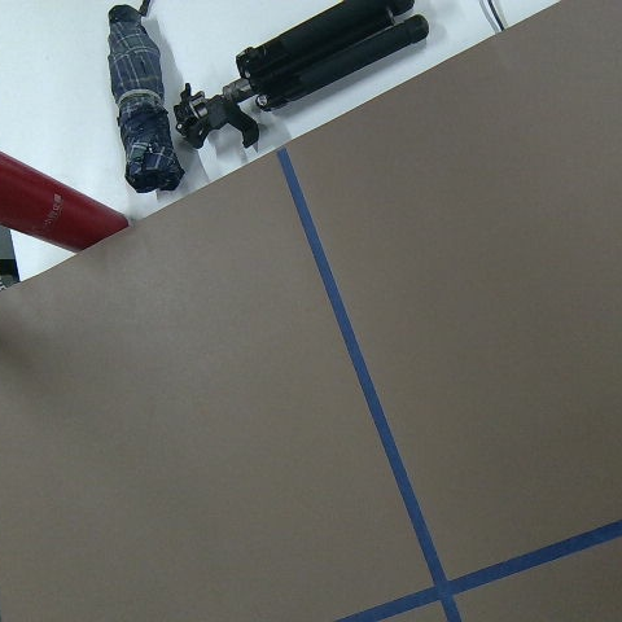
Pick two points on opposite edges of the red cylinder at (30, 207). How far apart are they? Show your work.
True size: about 6.0 cm
Endpoints: (20, 231), (45, 175)
Size in pixels = sqrt((45 - 20)^2 + (231 - 175)^2) = 61 px
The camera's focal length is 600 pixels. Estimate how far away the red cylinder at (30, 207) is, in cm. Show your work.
Distance from the camera = focal length * true size / size in pixels = 600 * 6.0 / 61 = 59.0 cm
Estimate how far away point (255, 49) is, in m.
0.640
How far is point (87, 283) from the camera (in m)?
0.593
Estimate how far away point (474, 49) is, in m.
0.523
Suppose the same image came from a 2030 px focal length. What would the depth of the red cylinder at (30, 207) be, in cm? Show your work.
Distance from the camera = focal length * true size / size in pixels = 2030 * 6.0 / 61 = 199.7 cm
